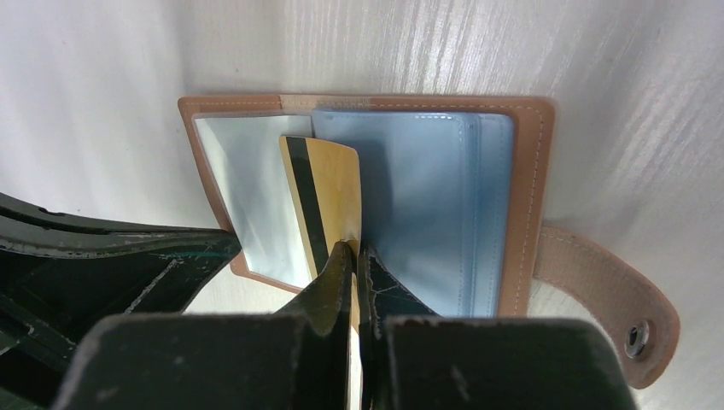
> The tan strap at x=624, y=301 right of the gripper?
yes
